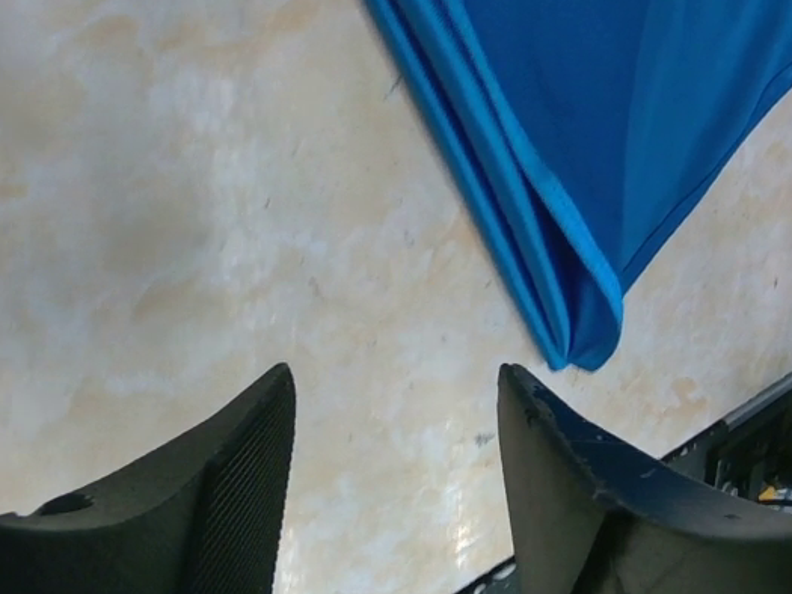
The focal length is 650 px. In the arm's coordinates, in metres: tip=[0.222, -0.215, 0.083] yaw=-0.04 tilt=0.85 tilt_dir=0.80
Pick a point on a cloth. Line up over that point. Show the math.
Cloth: pixel (601, 52)
Spot straight below the gripper: (261, 309)
Error right in the picture: about 0.145 m
Error up in the picture: about 0.083 m
Picture right, in the arm's axes = (cos(yaw), sin(yaw)) = (cos(-0.04), sin(-0.04)) = (0.999, -0.040)
Picture up, in the arm's axes = (-sin(yaw), cos(yaw)) = (0.040, 0.999)
Move = error right * picture right + error up * picture up = 0.145 * (0.999, -0.040) + 0.083 * (0.040, 0.999) = (0.148, 0.077) m
Goal = tip + move = (0.222, -0.215) + (0.148, 0.077) = (0.370, -0.138) m
Distance to move = sqrt(0.148^2 + 0.077^2) = 0.167 m
Already lined up (within 0.02 m)? 0.167 >= 0.02, so no
